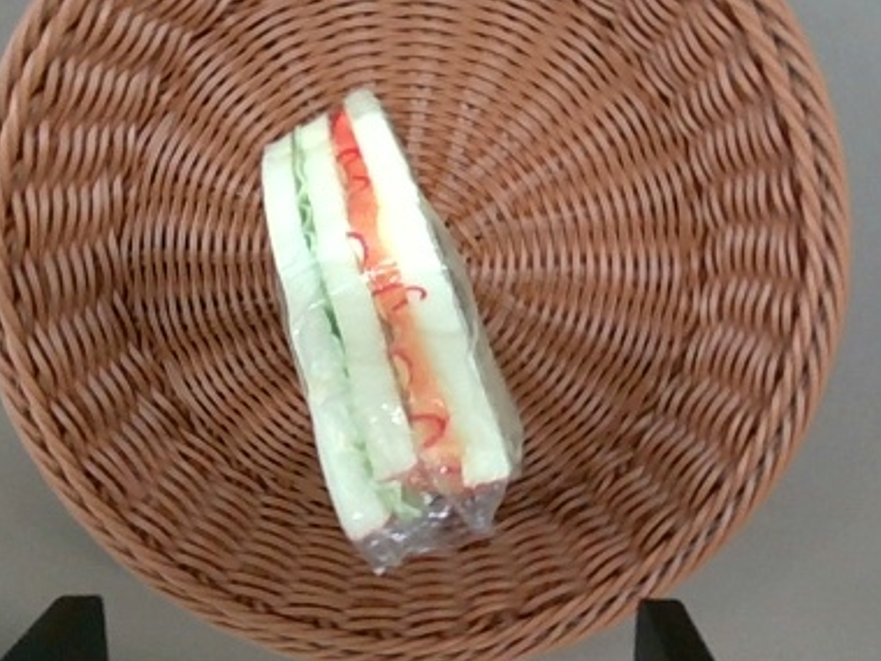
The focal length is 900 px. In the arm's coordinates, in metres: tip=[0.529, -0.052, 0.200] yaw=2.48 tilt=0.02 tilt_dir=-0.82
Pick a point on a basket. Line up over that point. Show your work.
Basket: pixel (671, 107)
Going straight down, the gripper lands at: (401, 480)
Gap right in the picture ≈ 0.094 m
Gap up in the picture ≈ 0.102 m
Picture right, in the arm's axes = (cos(yaw), sin(yaw)) = (cos(2.48), sin(2.48)) = (-0.789, 0.614)
Picture up, in the arm's axes = (-sin(yaw), cos(yaw)) = (-0.614, -0.789)
Move = gap right * picture right + gap up * picture up = 0.094 * (-0.789, 0.614) + 0.102 * (-0.614, -0.789) = (-0.137, -0.023) m
New position = tip + move = (0.529, -0.052) + (-0.137, -0.023) = (0.392, -0.075) m
Distance to move = sqrt((-0.137)^2 + (-0.023)^2) = 0.139 m
Lined up before moving (within 0.02 m)? 0.139 >= 0.02, so no
